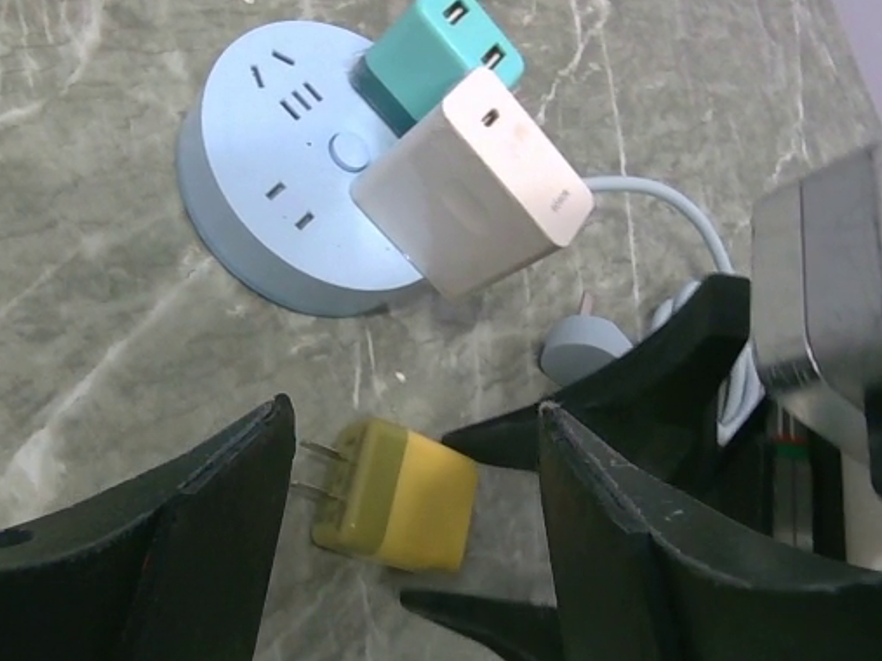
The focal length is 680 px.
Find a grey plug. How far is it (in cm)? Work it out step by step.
Pixel: (585, 341)
Edges: (544, 374), (608, 320)
Span in pixels = sqrt((608 - 544)**2 + (374 - 320)**2) = 84 px
Actual span ~ 3.6 cm
Distance = focal length * actual span / span in pixels = 680 * 3.6 / 84 = 29.1 cm
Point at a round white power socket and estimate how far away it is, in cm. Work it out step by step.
Pixel: (279, 134)
Edges: (262, 27), (315, 314)
Span in pixels = sqrt((315 - 262)**2 + (314 - 27)**2) = 292 px
Actual span ~ 9.7 cm
Distance = focal length * actual span / span in pixels = 680 * 9.7 / 292 = 22.6 cm
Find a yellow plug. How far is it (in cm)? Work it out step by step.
Pixel: (399, 507)
Edges: (328, 478), (470, 513)
Span in pixels = sqrt((470 - 328)**2 + (513 - 478)**2) = 146 px
Actual span ~ 4.8 cm
Distance = focal length * actual span / span in pixels = 680 * 4.8 / 146 = 22.4 cm
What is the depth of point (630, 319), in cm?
34.0
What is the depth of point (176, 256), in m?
0.219
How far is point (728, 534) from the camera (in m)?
0.081
